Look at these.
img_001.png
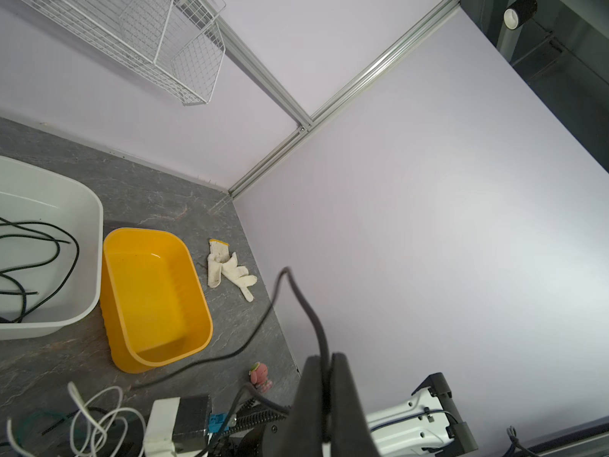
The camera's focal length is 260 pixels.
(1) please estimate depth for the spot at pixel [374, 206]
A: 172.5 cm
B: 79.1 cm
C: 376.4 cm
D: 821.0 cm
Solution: B
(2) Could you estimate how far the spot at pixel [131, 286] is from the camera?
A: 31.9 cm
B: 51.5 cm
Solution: B
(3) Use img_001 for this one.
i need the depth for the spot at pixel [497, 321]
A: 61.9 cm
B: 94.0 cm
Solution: A
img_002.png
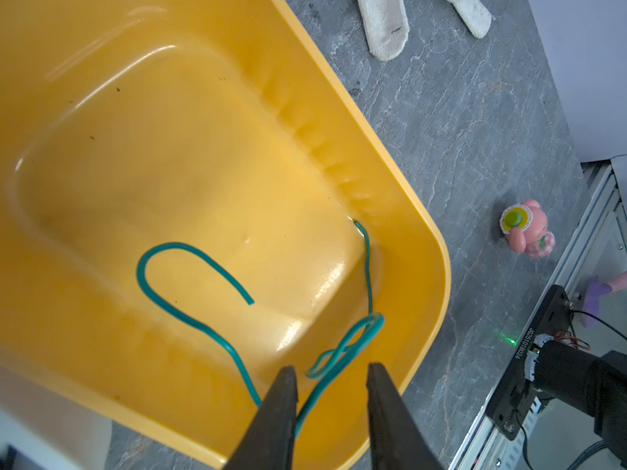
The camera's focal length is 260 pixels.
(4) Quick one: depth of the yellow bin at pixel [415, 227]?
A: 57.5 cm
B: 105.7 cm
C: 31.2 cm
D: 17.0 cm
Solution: D
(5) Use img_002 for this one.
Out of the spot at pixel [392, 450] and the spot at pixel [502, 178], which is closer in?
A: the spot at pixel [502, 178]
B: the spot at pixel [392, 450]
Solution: B
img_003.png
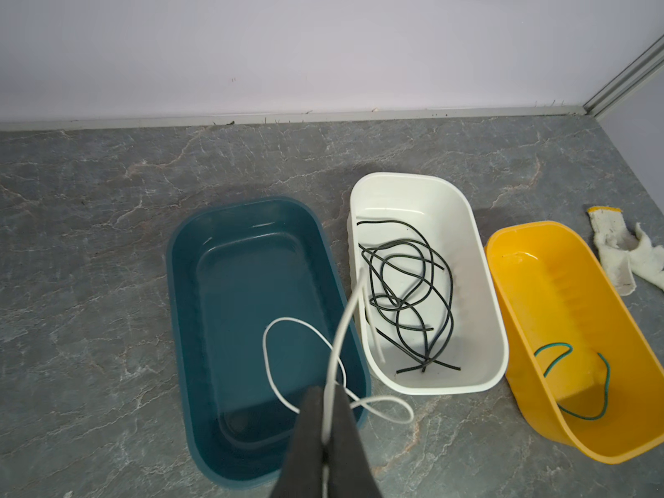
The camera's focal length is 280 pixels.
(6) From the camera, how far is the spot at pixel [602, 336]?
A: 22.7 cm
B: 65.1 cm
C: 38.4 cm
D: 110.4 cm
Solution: C
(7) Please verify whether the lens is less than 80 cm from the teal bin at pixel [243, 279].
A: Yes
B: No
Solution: A
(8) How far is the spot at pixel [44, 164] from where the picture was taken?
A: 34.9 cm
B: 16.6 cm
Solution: A
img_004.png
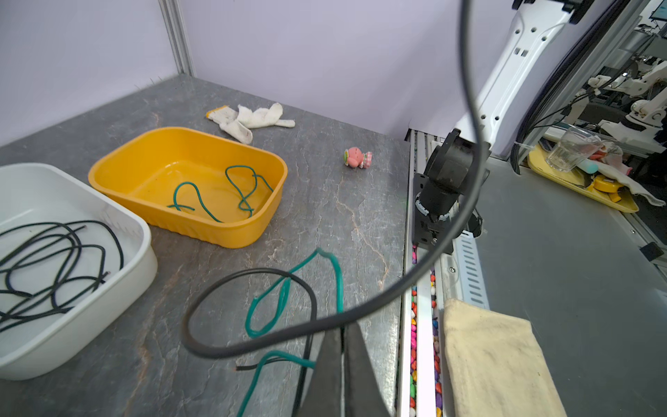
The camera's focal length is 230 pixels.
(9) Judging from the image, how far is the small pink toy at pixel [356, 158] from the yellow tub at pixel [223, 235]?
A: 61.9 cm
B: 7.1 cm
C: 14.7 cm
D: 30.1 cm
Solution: D
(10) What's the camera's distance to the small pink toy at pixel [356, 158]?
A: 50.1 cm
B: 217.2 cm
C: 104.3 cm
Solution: A
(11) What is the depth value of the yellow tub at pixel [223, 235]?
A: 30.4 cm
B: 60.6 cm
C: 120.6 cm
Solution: A
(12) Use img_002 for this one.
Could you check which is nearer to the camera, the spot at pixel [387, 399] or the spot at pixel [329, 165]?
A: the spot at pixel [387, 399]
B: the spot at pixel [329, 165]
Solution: A
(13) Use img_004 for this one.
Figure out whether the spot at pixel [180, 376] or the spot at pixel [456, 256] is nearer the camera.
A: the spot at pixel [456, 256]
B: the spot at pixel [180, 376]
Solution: B
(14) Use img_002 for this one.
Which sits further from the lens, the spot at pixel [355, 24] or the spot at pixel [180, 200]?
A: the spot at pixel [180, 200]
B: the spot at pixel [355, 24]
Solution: B
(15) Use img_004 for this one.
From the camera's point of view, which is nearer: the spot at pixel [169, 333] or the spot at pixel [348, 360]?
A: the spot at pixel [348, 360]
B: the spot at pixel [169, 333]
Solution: A
